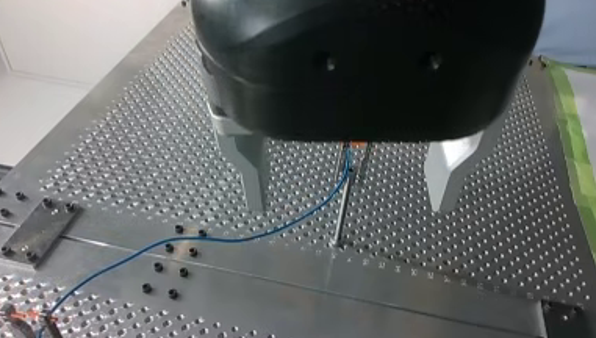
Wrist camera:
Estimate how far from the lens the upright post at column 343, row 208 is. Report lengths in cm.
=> 56.3 cm
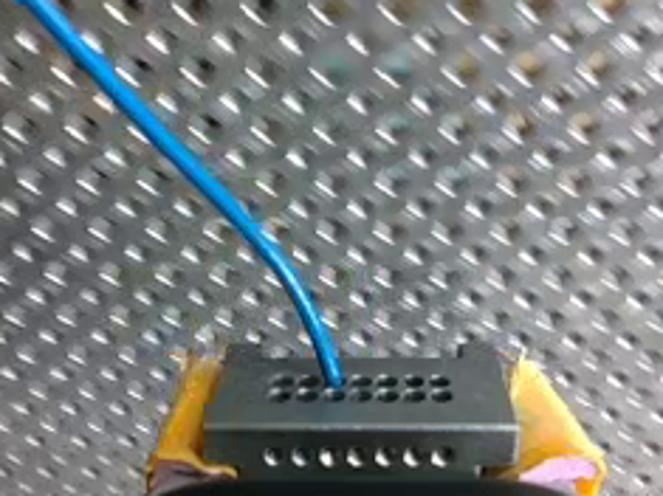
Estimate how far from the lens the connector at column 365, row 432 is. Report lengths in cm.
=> 11.0 cm
